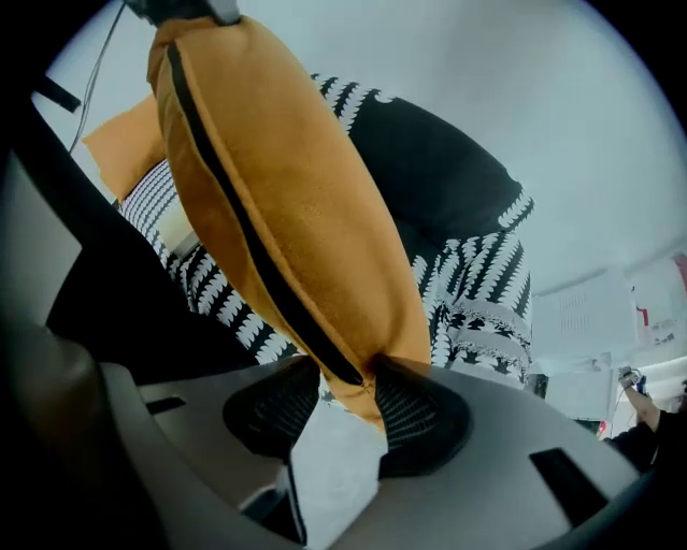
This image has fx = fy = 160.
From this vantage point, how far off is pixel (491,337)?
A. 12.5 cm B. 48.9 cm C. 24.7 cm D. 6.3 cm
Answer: C
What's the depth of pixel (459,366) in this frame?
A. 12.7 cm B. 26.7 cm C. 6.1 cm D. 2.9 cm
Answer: B
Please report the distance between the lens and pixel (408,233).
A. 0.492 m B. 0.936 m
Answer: A
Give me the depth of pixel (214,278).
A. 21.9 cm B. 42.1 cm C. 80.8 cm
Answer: A
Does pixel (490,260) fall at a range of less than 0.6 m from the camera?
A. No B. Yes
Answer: B
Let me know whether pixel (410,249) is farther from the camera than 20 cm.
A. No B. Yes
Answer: B
